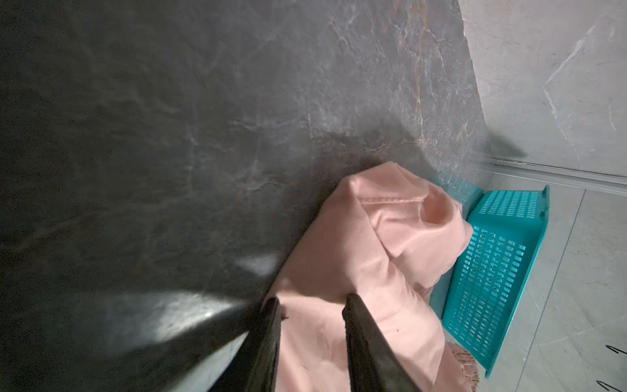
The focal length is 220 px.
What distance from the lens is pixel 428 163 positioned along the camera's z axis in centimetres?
19.8

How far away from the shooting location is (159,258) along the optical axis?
0.199ft

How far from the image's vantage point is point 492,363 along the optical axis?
430 mm

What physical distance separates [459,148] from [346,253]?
250 millimetres

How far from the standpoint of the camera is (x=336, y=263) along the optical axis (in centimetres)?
9.2

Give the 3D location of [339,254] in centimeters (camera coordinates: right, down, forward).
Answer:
(1.2, 2.6, 9.3)

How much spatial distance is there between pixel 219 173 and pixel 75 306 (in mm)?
43

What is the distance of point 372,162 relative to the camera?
0.420 feet

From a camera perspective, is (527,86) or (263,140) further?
(527,86)

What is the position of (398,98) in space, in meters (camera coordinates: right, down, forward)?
(0.052, -0.051, 0.133)

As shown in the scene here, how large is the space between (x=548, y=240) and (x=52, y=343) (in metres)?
0.856

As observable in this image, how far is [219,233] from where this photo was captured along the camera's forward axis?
0.071 m

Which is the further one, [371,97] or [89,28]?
[371,97]

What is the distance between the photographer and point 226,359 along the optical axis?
3.37 inches

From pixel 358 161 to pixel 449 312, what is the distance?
555 mm

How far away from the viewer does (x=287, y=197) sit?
0.291 feet

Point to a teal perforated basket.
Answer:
(498,254)

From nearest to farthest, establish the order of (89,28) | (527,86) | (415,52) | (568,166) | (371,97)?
(89,28) < (371,97) < (415,52) < (527,86) < (568,166)
